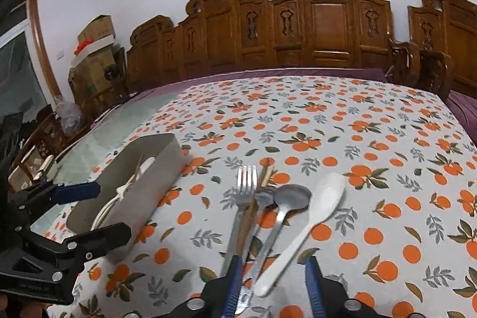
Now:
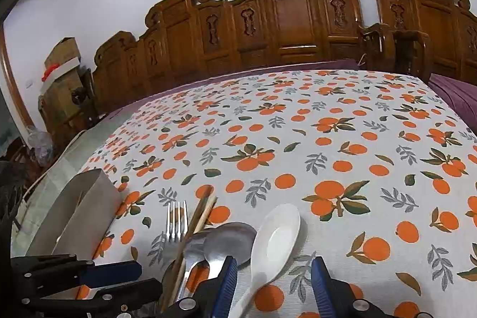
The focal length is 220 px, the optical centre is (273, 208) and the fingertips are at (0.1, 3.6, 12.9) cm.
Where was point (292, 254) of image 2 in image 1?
[336, 207]
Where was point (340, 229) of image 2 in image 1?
[368, 196]
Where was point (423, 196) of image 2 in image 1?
[426, 183]
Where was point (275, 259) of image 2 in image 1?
[325, 208]
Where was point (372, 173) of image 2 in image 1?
[391, 163]
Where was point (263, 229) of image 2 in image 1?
[317, 189]
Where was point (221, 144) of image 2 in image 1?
[276, 129]
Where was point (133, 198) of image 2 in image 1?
[198, 162]
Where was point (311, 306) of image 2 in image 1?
[349, 238]
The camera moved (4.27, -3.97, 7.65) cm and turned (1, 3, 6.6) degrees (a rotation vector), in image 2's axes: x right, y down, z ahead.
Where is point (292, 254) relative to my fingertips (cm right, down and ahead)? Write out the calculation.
In image 1: (336, 207)
Lens distortion: small
Without the rotation = (336, 207) rotated by (-1, -3, -6.6) degrees = (323, 204)
Disparity in y = 204 - 254 = -50 px
Pixels from centre = 204 - 208 = -4 px
Depth = (focal length * move down - pixels from centre * move ahead) / disparity = (220 * (-3.97) - (-4) * 7.65) / (-50) = (-873.4 - (-30.6)) / (-50) = -842.8 / (-50) = 16.9 cm
Right of the camera = (x - centre x) * depth / focal length = (292 - 273) * 16.9 / 220 = 1.5 cm
Down from the camera = (y - centre y) * depth / focal length = (254 - 208) * 16.9 / 220 = 3.5 cm
Offset = (right, down, depth) - fingertips = (1.5, 3.5, 16.9) - (0.1, 3.6, 12.9) = (1.4, -0.1, 4.0) cm
If I closed now, would that point be between the fingertips? no
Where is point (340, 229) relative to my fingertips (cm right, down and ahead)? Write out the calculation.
In image 1: (368, 196)
Lens distortion: too large to triangulate
Depth: about 17.1 cm
Right of the camera: about 5.4 cm
Down from the camera: about 1.7 cm
Offset = (right, down, depth) - fingertips = (5.4, 1.7, 17.1) - (0.1, 3.6, 12.9) = (5.3, -1.9, 4.2) cm
If I closed now, would that point be between the fingertips? no
